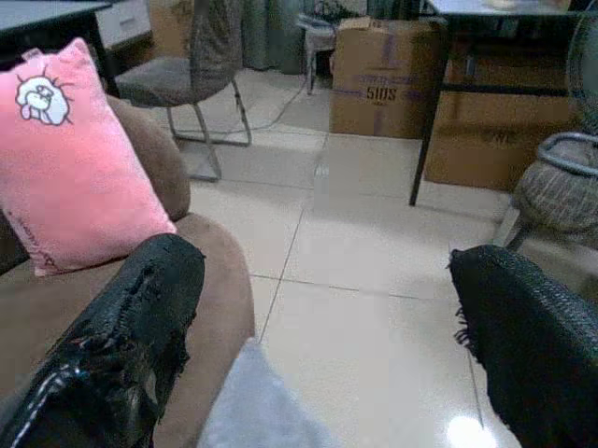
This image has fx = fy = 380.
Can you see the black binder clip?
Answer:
No
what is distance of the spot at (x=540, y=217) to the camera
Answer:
95.3 cm
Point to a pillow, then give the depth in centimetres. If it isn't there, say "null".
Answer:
(x=258, y=407), 55.3 cm
